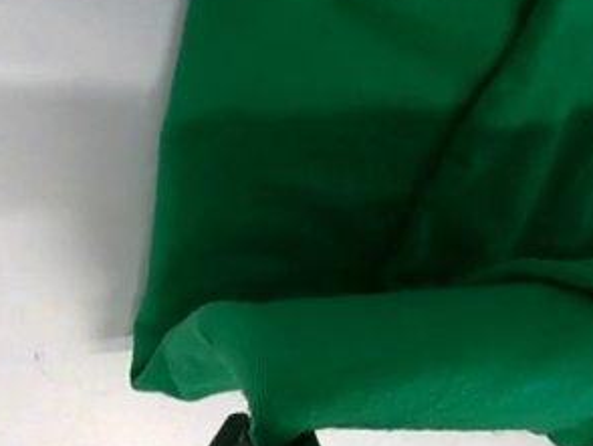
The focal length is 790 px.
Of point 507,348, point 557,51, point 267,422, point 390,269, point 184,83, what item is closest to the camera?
point 267,422

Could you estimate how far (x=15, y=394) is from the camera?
0.805ft

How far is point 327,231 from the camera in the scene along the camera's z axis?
0.767 ft

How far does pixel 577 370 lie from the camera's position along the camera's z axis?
0.489ft

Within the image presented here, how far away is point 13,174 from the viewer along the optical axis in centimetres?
19.2

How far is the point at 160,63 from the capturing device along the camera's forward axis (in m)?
0.19

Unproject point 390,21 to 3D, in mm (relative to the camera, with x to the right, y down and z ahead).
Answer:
(22, -46, 190)

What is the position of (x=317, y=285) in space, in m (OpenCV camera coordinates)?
(0.007, 0.020, 0.246)

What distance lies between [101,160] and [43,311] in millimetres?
55

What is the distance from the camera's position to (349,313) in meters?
0.14

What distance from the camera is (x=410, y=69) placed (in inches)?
8.02

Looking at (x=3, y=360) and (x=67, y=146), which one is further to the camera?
(x=3, y=360)

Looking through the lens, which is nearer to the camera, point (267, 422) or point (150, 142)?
point (267, 422)

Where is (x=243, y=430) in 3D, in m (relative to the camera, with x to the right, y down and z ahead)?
(-0.009, 0.033, 0.124)

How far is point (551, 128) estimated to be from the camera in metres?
0.24

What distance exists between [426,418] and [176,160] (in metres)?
0.09

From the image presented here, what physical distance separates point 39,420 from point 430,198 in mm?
147

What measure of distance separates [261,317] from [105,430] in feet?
0.53

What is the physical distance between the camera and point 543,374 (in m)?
0.15

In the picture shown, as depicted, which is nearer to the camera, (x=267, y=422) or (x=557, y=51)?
(x=267, y=422)

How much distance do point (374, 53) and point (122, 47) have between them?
0.06 metres

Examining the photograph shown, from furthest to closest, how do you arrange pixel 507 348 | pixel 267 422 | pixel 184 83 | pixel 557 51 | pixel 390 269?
pixel 390 269 > pixel 557 51 > pixel 184 83 > pixel 507 348 > pixel 267 422

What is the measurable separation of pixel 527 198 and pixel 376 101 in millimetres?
73
